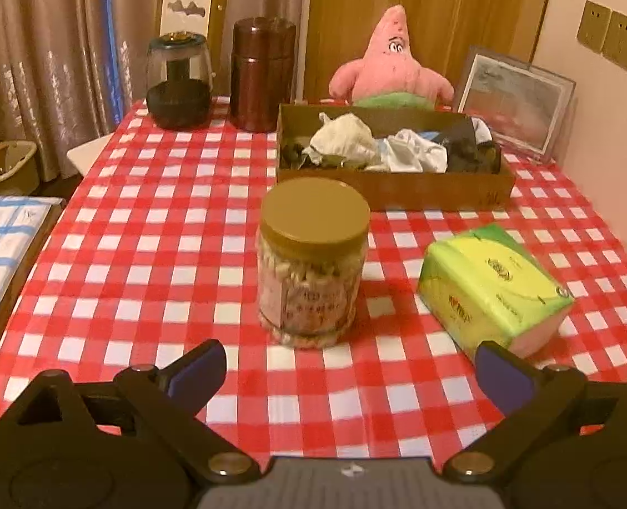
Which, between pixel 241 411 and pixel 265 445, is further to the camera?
pixel 241 411

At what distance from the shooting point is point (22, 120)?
1590 millimetres

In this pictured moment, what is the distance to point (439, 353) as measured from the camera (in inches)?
15.45

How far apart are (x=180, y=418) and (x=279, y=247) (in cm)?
25.6

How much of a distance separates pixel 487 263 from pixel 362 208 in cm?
13.4

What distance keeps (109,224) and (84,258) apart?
6.9 cm

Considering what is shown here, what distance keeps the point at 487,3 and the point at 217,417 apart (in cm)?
86.3

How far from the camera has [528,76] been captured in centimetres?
64.6

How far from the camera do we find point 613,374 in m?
0.362

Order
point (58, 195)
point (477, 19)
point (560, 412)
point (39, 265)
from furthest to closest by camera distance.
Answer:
point (58, 195) → point (477, 19) → point (39, 265) → point (560, 412)

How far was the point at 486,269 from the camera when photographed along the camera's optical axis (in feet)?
1.194

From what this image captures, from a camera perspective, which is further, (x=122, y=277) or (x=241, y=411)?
(x=122, y=277)

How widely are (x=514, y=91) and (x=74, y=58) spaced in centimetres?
171.8

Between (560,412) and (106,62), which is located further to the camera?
(106,62)

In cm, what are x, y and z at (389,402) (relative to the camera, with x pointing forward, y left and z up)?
(35.4, -6.7, -13.4)

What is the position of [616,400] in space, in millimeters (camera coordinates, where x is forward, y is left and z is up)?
(71, -67, -34)

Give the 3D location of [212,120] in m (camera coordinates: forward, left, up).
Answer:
(0.737, 0.192, 0.249)

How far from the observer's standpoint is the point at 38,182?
1.752m

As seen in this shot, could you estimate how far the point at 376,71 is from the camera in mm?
667

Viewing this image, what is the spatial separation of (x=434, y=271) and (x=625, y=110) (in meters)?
0.472

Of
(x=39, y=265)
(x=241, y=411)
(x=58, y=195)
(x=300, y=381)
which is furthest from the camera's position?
(x=58, y=195)

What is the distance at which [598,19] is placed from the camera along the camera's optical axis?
522 millimetres

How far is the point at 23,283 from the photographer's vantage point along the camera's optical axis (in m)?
0.829
